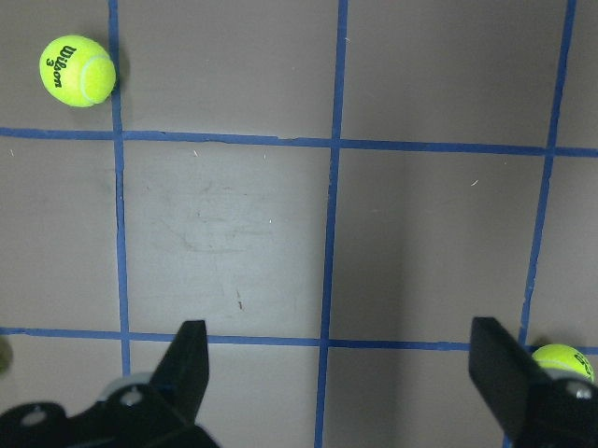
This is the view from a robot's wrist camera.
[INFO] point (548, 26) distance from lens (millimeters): 461
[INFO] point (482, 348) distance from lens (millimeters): 134
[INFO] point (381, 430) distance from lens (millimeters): 552
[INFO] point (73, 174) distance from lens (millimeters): 485
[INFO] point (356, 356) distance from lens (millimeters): 531
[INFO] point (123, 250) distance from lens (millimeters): 503
